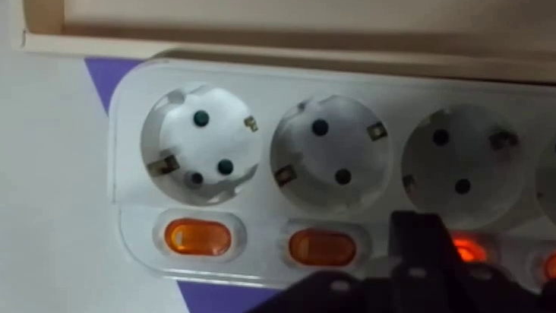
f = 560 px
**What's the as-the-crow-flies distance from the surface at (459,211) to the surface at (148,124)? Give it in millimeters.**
108

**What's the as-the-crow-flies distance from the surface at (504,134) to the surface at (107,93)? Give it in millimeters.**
149

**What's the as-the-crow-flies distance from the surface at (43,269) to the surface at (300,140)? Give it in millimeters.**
125

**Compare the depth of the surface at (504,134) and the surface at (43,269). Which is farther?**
surface at (43,269)

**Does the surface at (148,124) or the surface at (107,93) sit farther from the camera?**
surface at (107,93)

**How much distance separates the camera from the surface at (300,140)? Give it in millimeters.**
194

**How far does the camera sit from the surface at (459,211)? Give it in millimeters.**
184

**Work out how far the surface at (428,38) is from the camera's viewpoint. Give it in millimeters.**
206

